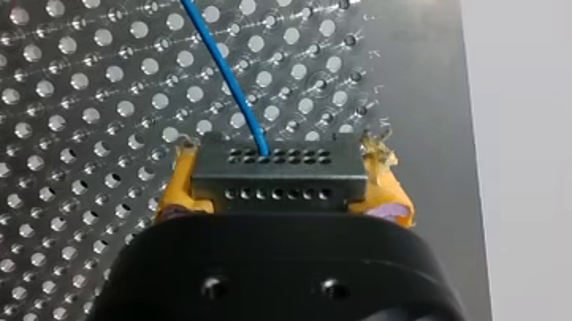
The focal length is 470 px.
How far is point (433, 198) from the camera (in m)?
0.292
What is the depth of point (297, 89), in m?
0.271
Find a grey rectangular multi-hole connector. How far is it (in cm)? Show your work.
Location: (309, 177)
Edge pixels: (194, 173), (365, 173)
Span in the image = 365 - 194 = 171 px
Actual span ≈ 4.3 cm
Distance from the camera = focal length * actual span / span in the image = 470 * 4.3 / 171 = 11.8 cm
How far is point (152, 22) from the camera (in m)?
0.259
